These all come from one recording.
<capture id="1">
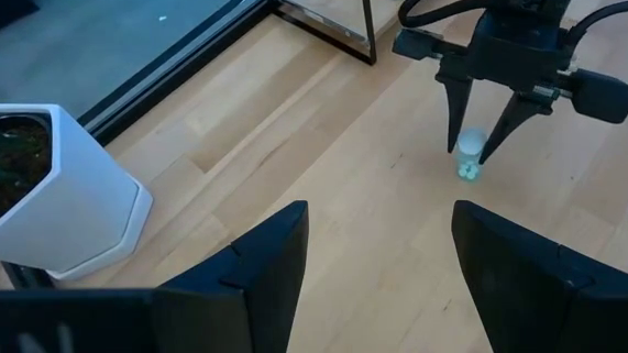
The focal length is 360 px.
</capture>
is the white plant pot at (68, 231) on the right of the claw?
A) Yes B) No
B)
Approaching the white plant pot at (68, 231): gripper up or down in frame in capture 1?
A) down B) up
A)
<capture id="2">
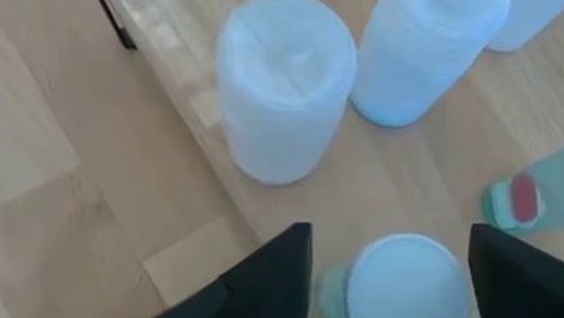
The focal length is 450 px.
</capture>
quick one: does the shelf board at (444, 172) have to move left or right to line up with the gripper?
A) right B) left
B)
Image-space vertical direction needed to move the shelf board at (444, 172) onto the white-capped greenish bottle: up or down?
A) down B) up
A)
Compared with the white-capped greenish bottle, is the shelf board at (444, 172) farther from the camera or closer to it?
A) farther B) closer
A)
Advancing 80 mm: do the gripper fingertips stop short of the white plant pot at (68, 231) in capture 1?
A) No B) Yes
B)
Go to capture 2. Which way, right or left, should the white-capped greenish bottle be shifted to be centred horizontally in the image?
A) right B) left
B)
